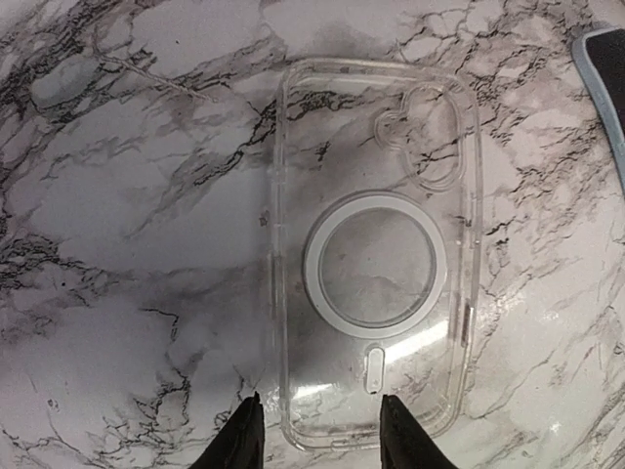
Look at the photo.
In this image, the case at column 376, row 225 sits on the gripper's right.
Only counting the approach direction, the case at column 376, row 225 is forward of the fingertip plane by 51mm.
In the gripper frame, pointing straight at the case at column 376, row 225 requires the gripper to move up.
